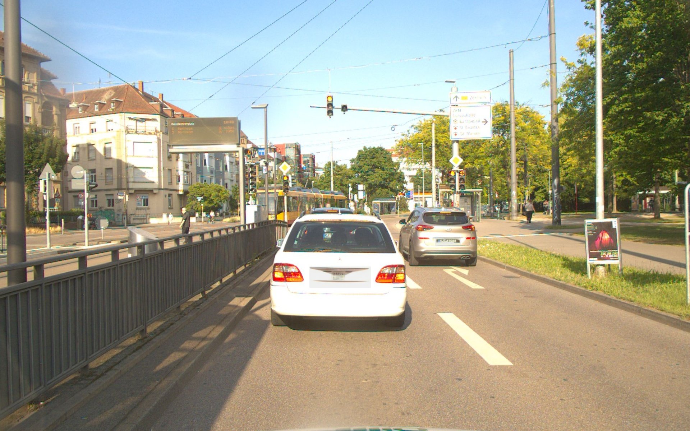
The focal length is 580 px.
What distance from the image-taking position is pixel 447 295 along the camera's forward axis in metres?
10.7

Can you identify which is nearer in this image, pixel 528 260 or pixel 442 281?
pixel 442 281

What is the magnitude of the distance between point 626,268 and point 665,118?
1104 centimetres

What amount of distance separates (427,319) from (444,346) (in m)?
1.51

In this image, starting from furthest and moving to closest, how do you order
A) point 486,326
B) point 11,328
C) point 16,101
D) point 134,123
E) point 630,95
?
1. point 134,123
2. point 630,95
3. point 486,326
4. point 16,101
5. point 11,328

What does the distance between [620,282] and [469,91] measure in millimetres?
15004

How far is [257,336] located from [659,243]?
1640 centimetres

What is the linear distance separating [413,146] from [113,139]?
4063 centimetres

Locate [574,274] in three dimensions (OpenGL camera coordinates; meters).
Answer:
(4.87, -1.30, -12.61)

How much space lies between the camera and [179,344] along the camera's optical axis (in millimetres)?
5999

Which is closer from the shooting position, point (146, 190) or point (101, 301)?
point (101, 301)

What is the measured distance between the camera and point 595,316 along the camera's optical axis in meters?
8.62

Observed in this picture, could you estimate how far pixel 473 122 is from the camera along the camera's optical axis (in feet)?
80.0

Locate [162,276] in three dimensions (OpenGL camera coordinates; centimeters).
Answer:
(-217, -71, -669)

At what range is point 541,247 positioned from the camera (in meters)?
19.8

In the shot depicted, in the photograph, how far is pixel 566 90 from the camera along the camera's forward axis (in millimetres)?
27954

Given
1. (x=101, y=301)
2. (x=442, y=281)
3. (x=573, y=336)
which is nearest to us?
(x=101, y=301)

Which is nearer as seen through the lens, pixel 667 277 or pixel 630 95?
pixel 667 277

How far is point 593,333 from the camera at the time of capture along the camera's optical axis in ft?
24.3

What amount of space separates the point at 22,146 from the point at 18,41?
66 centimetres

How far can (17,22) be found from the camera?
376 centimetres

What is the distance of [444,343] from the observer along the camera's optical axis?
6737mm

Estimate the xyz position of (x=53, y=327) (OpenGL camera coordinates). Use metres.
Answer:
(-2.10, -0.78, -4.09)
